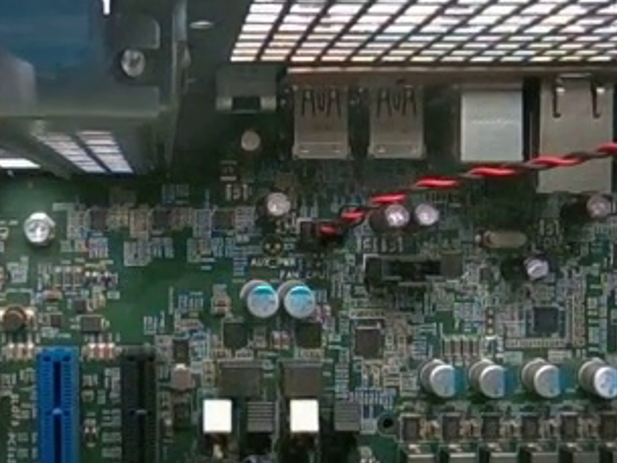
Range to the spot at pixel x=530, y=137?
I'd say 19.0cm.
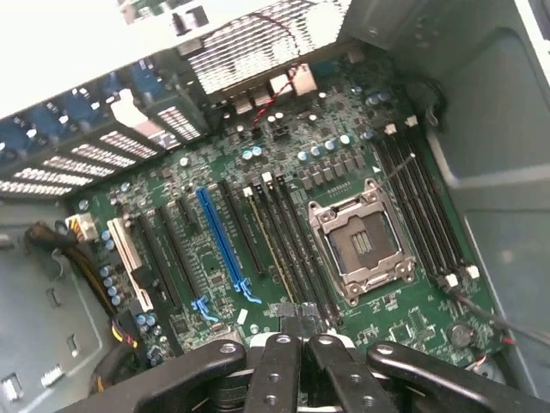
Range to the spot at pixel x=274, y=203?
I'd say 30.6cm.
